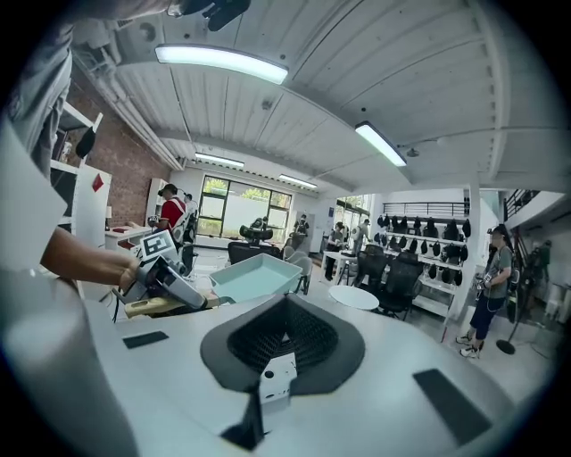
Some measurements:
Input: Find the depth of the pan at pixel (253,277).
[a] 0.40 m
[b] 0.20 m
[c] 0.78 m
Output: [a]
Input: What depth does the camera see the surface at (214,231) at?
[a] 11.83 m
[b] 18.67 m
[c] 4.74 m
[d] 7.49 m
Output: [c]
Input: Straight-line distance, the pan at pixel (253,277) to the surface at (287,178)?
[a] 1.21 m
[b] 3.56 m
[c] 2.08 m
Output: [b]
